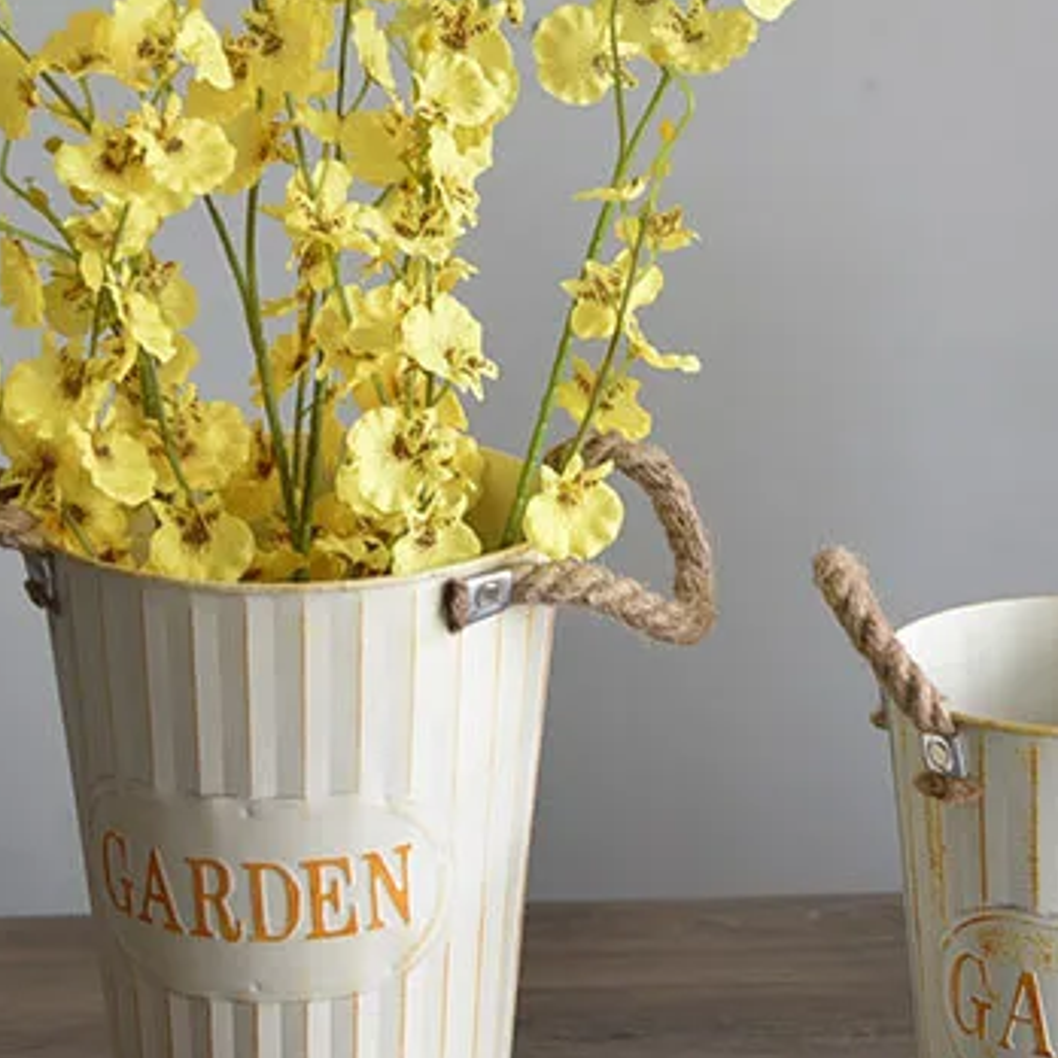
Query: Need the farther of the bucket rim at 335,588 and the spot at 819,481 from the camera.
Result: The spot at 819,481.
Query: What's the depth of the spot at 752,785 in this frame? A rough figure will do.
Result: 7 feet.
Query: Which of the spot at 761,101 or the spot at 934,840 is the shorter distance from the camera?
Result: The spot at 934,840.
